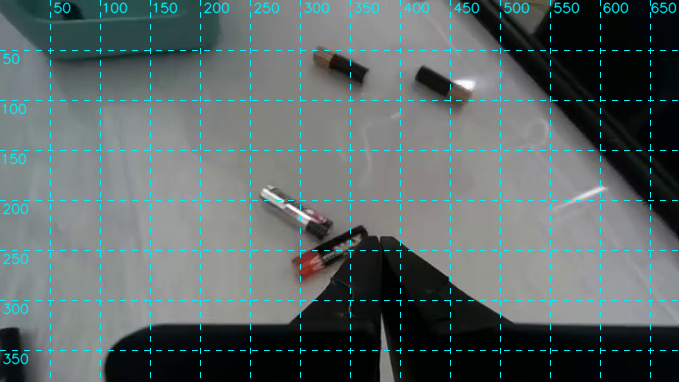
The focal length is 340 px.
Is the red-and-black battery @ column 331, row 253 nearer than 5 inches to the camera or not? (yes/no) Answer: no
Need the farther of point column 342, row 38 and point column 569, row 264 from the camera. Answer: Of point column 342, row 38 and point column 569, row 264, the more remote from the camera is point column 342, row 38.
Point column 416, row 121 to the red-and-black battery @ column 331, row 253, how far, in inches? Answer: The segment joining point column 416, row 121 and the red-and-black battery @ column 331, row 253 has a length of 5.4 inches.
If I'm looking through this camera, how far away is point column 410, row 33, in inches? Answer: From where the picture was taken, point column 410, row 33 is about 13.2 inches away.
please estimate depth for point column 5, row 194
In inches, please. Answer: The camera depth at point column 5, row 194 is 8.2 inches.
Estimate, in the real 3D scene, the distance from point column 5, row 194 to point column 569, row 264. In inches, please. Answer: In the real scene, point column 5, row 194 and point column 569, row 264 are separated by 14.3 inches, point to point.
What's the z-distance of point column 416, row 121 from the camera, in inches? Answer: The photo places point column 416, row 121 at a depth of 11.0 inches.
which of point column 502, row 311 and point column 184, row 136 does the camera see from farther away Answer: When point column 502, row 311 and point column 184, row 136 are compared by camera distance, the farther is point column 184, row 136.
